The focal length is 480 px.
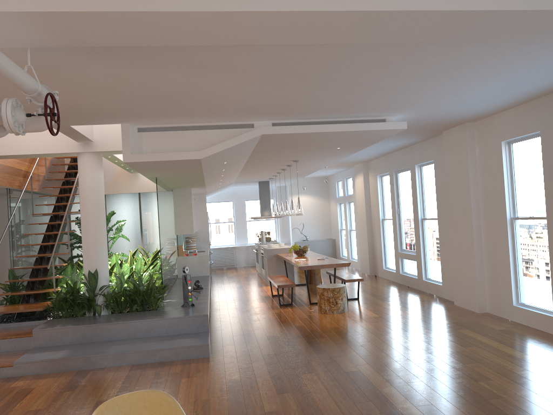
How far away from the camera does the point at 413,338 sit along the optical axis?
5.68m

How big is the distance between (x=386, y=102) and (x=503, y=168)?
211 cm

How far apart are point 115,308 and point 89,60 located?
4015 mm

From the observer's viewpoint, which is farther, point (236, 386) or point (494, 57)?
point (236, 386)

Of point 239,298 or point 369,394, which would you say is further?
point 239,298

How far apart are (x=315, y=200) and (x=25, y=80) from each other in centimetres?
1290

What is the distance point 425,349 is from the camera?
5215 mm

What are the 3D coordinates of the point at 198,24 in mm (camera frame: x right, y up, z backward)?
(-430, 1008, -2641)

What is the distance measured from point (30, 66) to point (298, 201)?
6003mm

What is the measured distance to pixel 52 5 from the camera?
2373 millimetres

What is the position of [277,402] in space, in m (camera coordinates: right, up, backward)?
(0.01, -1.62, -3.99)

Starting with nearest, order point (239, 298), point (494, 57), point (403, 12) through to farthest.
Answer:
point (403, 12)
point (494, 57)
point (239, 298)

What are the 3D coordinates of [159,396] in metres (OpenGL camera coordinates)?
(-0.57, -0.92, -2.33)

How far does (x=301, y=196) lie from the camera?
601 inches

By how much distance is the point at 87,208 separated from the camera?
648 cm

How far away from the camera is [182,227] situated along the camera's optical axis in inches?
404

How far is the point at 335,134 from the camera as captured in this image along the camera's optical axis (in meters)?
6.00

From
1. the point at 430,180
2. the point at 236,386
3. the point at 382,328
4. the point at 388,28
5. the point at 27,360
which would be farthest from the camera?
the point at 430,180

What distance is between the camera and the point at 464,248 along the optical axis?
7073mm

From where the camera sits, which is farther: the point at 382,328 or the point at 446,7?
the point at 382,328

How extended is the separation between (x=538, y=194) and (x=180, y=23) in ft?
16.1

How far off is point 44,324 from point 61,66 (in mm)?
3864

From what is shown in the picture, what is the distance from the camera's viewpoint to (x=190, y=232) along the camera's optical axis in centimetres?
1029
